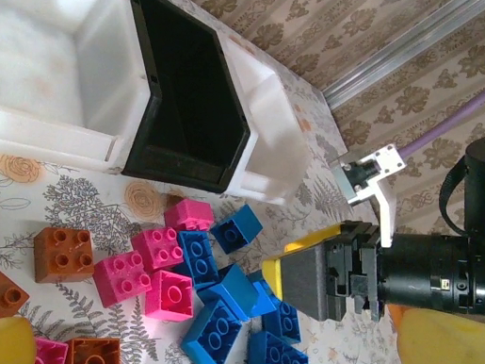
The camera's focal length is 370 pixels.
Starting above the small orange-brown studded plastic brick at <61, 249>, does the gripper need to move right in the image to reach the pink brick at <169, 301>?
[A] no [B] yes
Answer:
[B] yes
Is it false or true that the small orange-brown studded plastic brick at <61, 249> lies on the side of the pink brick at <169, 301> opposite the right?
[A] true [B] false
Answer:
[A] true
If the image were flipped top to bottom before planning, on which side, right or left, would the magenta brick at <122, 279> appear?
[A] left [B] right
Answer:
[A] left
